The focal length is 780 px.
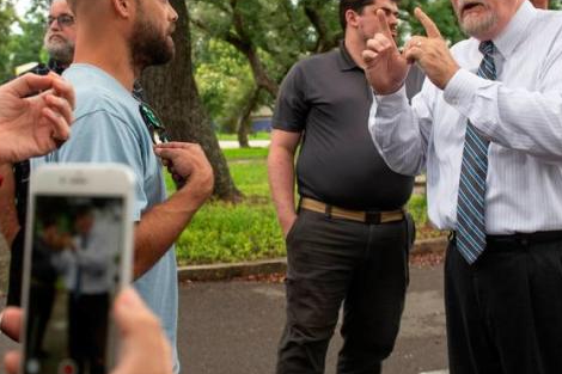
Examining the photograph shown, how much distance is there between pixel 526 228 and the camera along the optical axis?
267cm

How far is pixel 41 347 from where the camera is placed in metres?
0.97

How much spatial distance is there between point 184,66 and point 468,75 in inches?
344

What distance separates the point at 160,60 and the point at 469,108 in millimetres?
1064

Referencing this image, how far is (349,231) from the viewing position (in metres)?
3.88

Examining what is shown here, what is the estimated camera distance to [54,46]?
189 inches

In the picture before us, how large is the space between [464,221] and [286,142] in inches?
68.5

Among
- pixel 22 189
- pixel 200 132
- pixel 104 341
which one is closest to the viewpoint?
pixel 104 341

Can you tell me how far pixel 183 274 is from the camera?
7499 millimetres

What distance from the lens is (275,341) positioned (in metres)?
5.72

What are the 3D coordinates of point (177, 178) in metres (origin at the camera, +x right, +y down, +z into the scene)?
(-0.31, -0.03, 2.35)

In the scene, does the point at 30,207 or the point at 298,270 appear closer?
the point at 30,207

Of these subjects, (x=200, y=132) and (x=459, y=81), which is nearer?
(x=459, y=81)

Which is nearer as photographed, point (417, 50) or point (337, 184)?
point (417, 50)

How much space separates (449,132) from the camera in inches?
117

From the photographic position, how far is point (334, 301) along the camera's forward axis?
3.87 metres

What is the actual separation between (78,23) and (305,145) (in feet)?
6.18

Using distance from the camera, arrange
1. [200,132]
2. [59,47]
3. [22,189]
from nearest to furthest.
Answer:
[22,189] → [59,47] → [200,132]

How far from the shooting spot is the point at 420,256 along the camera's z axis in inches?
338

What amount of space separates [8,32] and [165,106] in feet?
37.6

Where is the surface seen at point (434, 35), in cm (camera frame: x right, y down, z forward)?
(58, -58, 294)

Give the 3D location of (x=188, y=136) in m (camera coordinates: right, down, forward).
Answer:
(-1.28, -0.70, 10.75)

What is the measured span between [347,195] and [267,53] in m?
19.5
